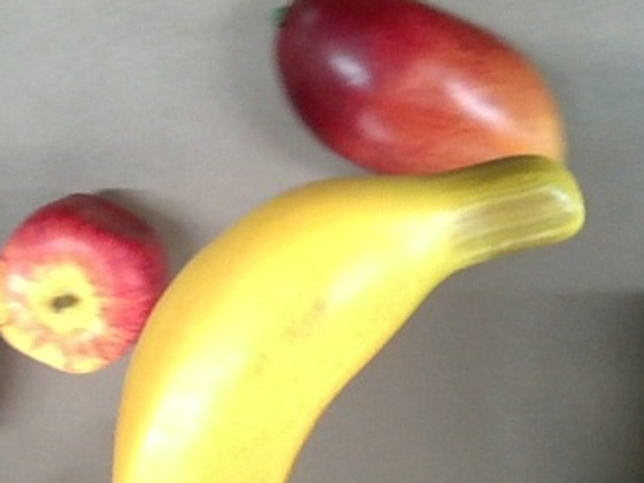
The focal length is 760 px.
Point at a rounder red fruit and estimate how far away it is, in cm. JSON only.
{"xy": [77, 277], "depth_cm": 28.6}
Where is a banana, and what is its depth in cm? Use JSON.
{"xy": [277, 313], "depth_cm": 13.0}
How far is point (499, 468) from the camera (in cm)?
36.5
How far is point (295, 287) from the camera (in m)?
0.130
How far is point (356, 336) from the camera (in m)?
0.134
